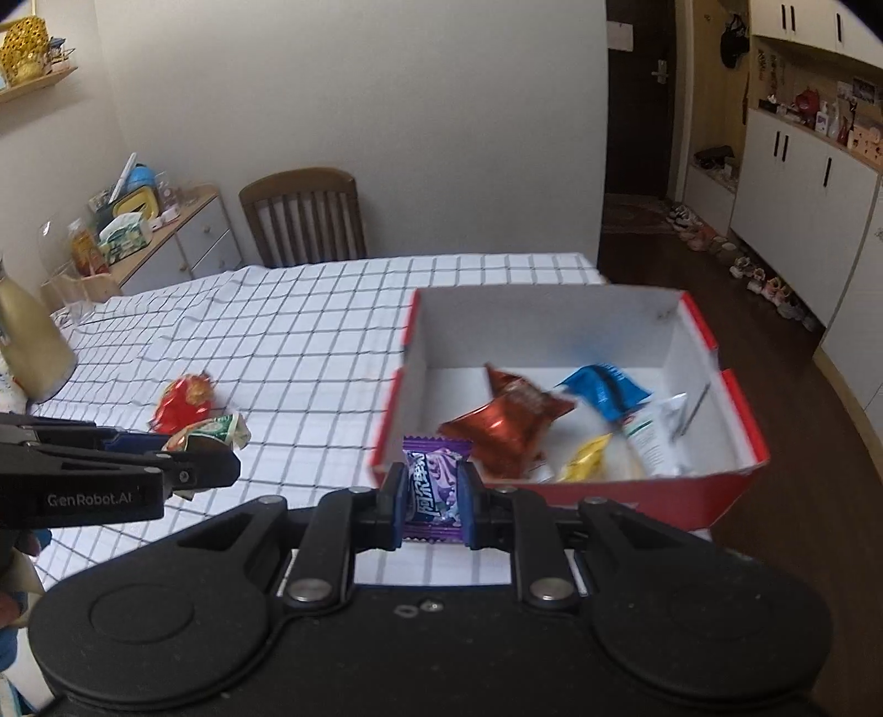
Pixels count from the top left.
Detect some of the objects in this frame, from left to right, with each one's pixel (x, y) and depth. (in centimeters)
1. tissue box: [128, 233], 81.6 cm
2. red snack packet: [186, 400], 38.2 cm
3. brown wooden chair: [294, 217], 121.0 cm
4. red snack packet: [506, 433], 29.6 cm
5. yellow snack packet: [586, 464], 29.4 cm
6. blue snack packet: [604, 386], 35.2 cm
7. red and white box: [659, 338], 38.4 cm

